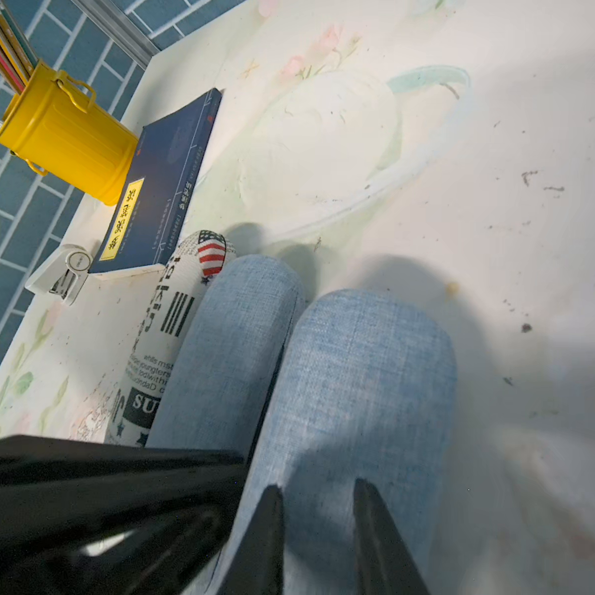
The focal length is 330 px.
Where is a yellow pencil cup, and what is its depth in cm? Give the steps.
Position in the image: (58, 131)
Endpoints: (52, 172), (95, 96)
Apparent size = sqrt((95 - 52)^2 + (172 - 96)^2) = 87 px
Actual size: about 9.2 cm
Distance from the camera = focal length * actual size / apparent size = 330 * 9.2 / 87 = 34.9 cm
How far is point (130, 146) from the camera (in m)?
0.411
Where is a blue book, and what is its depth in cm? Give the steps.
Position in the image: (141, 238)
Endpoints: (126, 274), (191, 103)
Apparent size = sqrt((191 - 126)^2 + (274 - 103)^2) = 183 px
Actual size: about 18.9 cm
Distance from the camera = focal length * actual size / apparent size = 330 * 18.9 / 183 = 34.1 cm
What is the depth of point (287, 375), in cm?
11.2
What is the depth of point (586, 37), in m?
0.151
